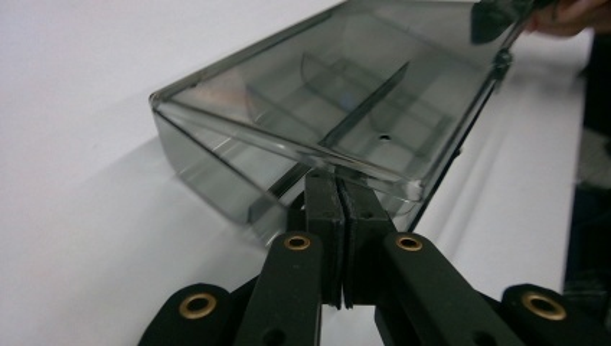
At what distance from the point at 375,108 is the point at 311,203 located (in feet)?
0.534

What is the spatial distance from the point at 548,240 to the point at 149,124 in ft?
0.847

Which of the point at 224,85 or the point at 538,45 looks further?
the point at 538,45

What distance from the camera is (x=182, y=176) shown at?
0.171m

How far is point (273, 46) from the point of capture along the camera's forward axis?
192mm

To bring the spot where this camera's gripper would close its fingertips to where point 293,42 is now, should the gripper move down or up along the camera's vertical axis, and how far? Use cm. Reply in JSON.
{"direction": "up", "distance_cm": 9.4}

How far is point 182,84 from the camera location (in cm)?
15.4

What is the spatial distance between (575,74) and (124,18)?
45.8 cm

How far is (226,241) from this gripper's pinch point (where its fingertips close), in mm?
71

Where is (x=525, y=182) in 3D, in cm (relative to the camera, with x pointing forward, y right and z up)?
(22.0, 15.5, -0.6)

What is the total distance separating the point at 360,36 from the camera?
25.4cm

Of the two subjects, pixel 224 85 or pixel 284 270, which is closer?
pixel 284 270

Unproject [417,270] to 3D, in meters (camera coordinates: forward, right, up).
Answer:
(0.063, 0.022, -0.019)

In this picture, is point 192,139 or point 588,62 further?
point 588,62

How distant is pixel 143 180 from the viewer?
0.171 metres

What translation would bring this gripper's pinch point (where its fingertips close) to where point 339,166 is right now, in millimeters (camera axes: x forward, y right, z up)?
(-7, 2, 10)

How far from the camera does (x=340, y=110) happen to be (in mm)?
230

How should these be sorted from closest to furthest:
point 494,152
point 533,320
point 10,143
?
point 533,320, point 10,143, point 494,152

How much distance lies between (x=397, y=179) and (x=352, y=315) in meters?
0.080

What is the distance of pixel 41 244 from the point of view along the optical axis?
5.59 inches

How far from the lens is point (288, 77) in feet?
0.736

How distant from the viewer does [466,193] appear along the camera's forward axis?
0.204 meters

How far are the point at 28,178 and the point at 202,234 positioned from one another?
96mm

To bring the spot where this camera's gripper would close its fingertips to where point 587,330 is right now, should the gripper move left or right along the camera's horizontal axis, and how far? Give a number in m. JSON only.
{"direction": "right", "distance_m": 0.036}

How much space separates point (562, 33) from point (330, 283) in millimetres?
317

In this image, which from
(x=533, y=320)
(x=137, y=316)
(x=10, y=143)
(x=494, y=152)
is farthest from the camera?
(x=494, y=152)

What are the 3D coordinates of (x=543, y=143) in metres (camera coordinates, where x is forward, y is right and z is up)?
(0.253, 0.194, 0.024)
